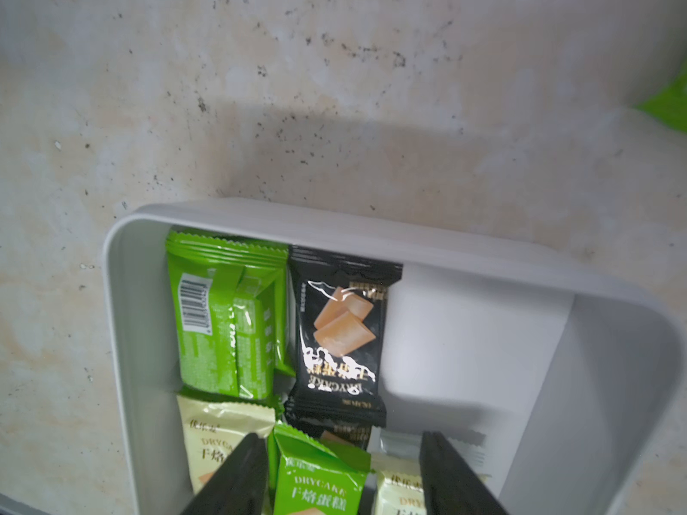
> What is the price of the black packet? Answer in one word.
Unknown
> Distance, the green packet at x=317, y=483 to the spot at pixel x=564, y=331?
around 0.135 m
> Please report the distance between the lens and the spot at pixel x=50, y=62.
around 0.151 m
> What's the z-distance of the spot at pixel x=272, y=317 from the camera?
around 0.136 m
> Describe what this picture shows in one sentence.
A white bin on a speckled, stone-like surface holds small green, black and cream snack packets, with dark gripper fingers at the bottom edge.
